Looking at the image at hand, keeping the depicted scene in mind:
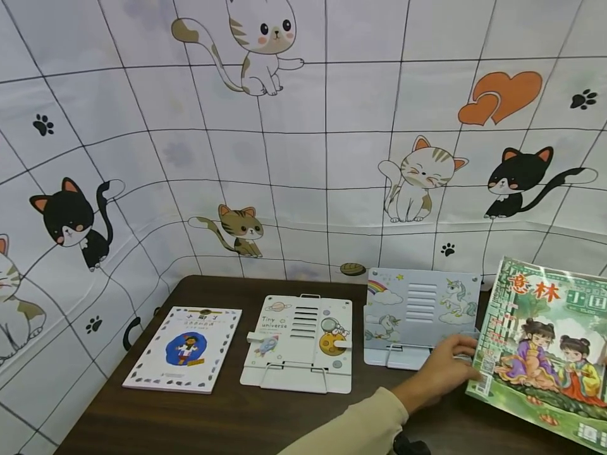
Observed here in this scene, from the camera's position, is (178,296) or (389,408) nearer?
(389,408)

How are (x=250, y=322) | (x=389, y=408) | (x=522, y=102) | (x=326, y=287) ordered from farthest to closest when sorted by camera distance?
(x=326, y=287), (x=250, y=322), (x=522, y=102), (x=389, y=408)

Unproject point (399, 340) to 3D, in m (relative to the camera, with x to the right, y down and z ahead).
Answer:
(0.193, 0.250, 0.603)

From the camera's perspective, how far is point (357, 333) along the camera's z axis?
62.7 cm

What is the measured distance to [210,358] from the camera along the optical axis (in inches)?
24.42

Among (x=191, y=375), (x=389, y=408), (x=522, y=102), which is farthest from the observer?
(x=191, y=375)

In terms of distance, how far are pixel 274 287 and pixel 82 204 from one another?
1.485 ft

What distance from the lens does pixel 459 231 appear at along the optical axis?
64.9 centimetres

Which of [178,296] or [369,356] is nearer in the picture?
[369,356]

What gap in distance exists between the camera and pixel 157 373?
59.8 centimetres

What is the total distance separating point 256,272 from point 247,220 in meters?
0.183

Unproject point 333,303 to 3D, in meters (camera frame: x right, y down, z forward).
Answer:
(0.070, 0.198, 0.712)

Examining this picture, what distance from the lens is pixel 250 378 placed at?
0.582 metres

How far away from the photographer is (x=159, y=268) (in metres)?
0.754

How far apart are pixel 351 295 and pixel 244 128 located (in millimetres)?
477

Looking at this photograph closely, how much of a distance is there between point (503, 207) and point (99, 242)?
800 millimetres

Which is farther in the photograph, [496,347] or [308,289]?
[308,289]

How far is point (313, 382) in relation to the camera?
56.7cm

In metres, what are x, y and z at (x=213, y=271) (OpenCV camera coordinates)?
(-0.248, 0.135, 0.850)

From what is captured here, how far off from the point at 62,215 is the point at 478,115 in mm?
715

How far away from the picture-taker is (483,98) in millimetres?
496

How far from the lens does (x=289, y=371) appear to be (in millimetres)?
590

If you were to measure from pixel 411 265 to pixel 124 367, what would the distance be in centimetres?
64.3
